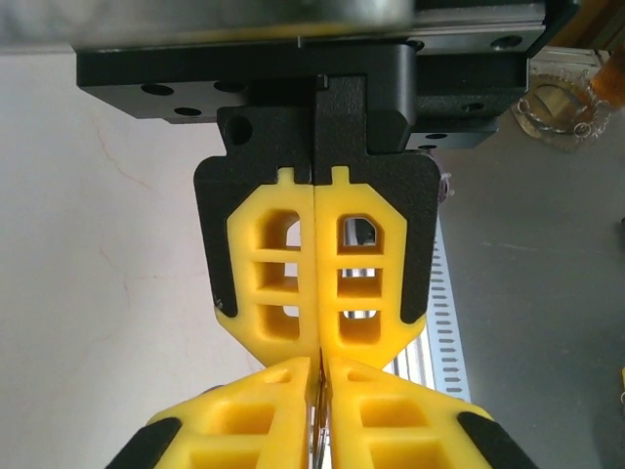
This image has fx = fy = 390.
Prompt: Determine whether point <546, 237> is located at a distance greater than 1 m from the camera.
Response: No

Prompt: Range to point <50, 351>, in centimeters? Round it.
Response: 41 cm

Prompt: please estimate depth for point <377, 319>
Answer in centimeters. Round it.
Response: 10 cm

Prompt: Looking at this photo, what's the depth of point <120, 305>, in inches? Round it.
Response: 17 in

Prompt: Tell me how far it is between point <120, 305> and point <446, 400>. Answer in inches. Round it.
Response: 18 in

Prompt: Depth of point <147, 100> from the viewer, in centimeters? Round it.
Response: 9 cm

